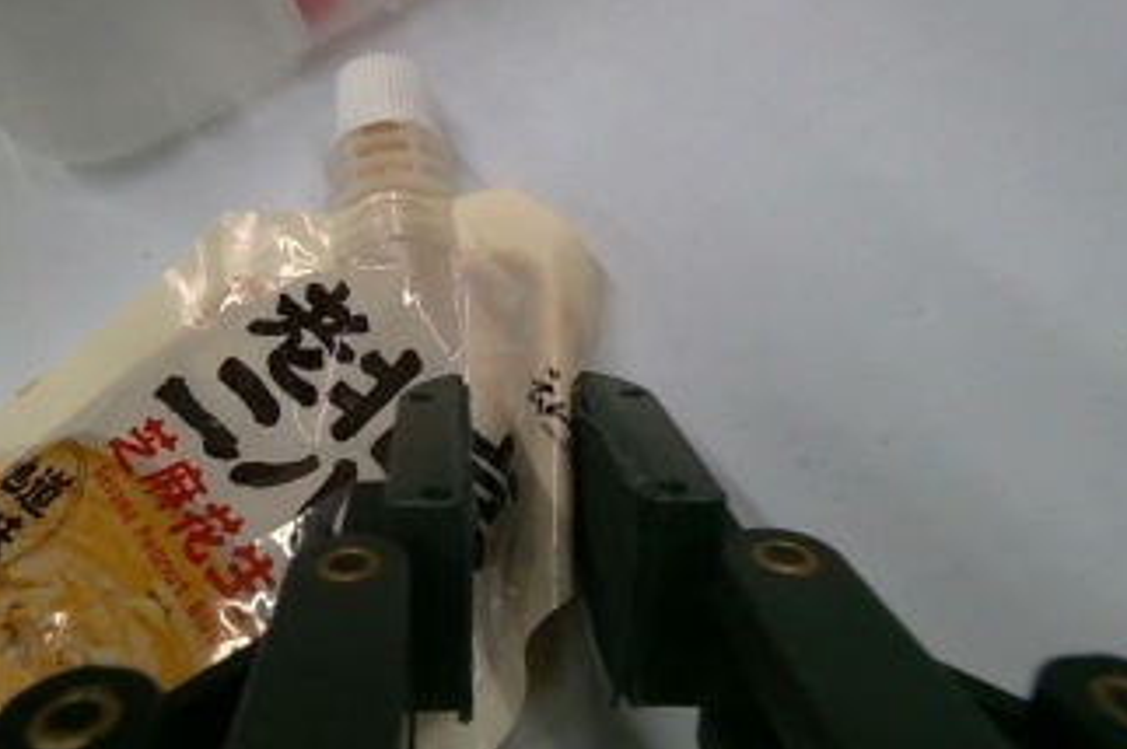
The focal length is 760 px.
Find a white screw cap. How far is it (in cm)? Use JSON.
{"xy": [390, 99], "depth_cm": 12.9}
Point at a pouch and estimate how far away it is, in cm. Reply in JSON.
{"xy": [96, 526], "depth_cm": 10.5}
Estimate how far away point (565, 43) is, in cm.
15.5
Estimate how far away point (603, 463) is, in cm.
7.8
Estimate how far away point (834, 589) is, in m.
0.061
